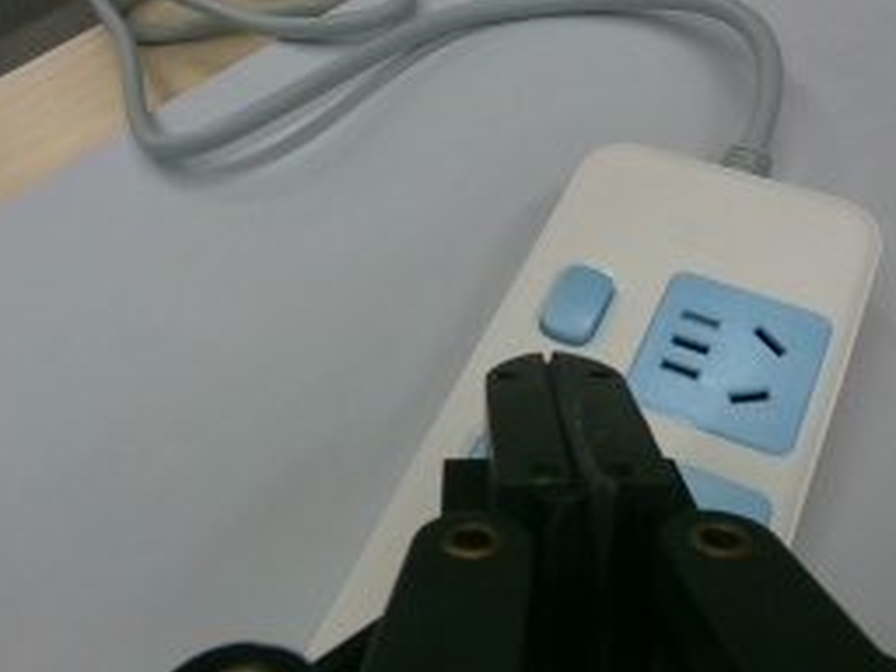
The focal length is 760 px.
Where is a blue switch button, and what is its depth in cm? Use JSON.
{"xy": [575, 306], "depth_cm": 16.4}
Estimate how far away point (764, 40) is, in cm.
22.1
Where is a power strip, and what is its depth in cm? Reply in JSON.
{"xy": [726, 260], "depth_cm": 16.7}
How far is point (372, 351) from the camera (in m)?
0.20
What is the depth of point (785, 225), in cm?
17.0
